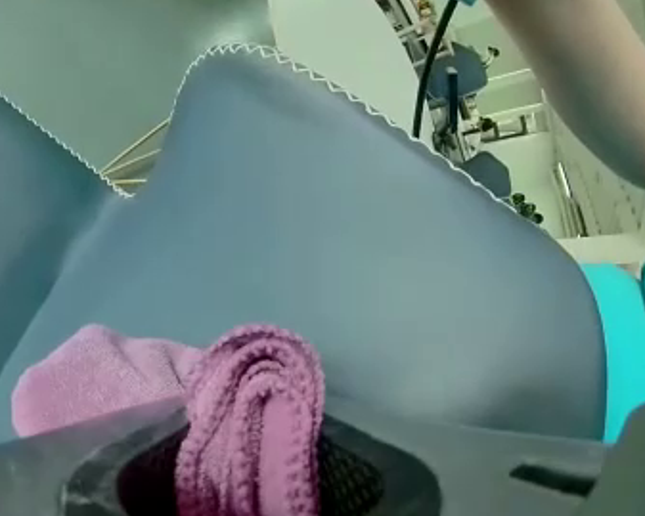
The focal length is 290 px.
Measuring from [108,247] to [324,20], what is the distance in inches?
13.40

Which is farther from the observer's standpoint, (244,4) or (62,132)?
(244,4)

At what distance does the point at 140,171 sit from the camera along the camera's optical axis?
2.415 feet

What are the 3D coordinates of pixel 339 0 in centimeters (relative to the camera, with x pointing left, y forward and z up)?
(-4.5, 32.3, 34.6)

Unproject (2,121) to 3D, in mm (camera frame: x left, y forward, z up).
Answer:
(320, 163, 148)

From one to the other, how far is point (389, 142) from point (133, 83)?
3.140ft

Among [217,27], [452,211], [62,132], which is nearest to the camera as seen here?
[452,211]

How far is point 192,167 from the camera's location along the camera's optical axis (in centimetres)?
16.2

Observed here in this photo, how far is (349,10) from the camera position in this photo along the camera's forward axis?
34.1 cm

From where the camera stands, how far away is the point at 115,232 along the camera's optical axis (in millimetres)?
224

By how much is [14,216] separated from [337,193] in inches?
12.31

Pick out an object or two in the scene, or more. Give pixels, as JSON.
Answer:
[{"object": "folded pink cloth", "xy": [245, 425]}, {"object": "backrest", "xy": [366, 270]}]

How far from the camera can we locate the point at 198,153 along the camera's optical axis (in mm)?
161

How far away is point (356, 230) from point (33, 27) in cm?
103.9

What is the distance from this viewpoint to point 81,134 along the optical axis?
56.4 centimetres

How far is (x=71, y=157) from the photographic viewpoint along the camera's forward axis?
233 millimetres

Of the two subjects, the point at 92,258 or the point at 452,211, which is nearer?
the point at 452,211

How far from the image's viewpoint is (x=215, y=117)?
0.511 feet
